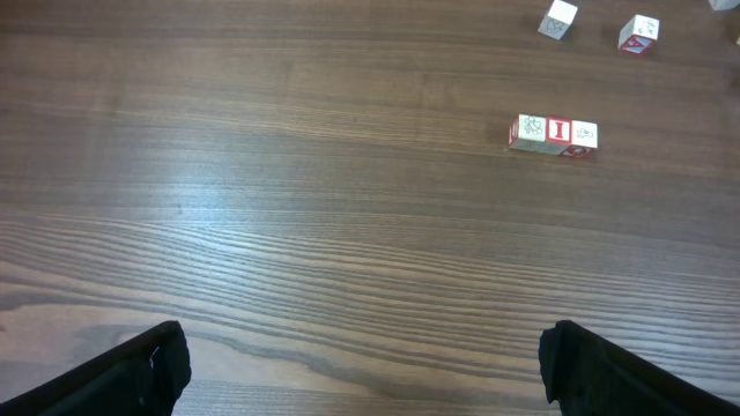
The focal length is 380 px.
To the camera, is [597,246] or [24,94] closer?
[597,246]

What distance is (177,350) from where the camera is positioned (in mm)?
92

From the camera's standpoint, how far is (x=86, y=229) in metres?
0.404

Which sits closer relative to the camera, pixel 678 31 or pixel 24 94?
pixel 24 94

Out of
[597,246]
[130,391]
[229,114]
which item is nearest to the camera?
[130,391]

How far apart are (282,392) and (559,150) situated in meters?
0.394

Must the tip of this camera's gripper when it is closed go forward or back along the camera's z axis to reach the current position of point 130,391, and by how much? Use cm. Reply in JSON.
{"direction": "back", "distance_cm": 2.1}

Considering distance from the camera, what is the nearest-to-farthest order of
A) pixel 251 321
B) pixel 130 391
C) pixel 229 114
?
1. pixel 130 391
2. pixel 251 321
3. pixel 229 114

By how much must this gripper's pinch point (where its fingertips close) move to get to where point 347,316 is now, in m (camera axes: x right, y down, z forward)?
(-0.023, 0.076, 0.290)

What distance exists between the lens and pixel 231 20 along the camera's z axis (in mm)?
480

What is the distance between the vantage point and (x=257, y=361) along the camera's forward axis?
0.372 m

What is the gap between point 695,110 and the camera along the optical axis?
0.461 m

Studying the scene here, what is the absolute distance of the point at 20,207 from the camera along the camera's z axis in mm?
409

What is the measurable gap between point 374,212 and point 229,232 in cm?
15.8

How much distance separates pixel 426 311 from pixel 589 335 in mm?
315

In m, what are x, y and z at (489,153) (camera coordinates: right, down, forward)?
(0.138, -0.065, 0.437)

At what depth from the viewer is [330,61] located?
1.530ft

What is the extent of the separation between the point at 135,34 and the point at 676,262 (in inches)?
27.44

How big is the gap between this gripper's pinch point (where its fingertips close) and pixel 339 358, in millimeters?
303

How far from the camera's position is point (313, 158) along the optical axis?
431 mm

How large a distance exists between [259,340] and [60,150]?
31.9 cm

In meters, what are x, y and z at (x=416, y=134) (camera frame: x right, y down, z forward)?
(0.054, -0.087, 0.442)

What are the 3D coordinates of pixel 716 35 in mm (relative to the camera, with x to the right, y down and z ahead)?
(456, -229, 491)

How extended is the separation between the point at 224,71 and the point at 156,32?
10.8 centimetres

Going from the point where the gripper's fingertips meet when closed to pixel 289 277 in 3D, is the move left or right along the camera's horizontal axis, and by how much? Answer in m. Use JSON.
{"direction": "left", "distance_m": 0.084}

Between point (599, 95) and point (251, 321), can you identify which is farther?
point (599, 95)

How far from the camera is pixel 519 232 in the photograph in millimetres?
413
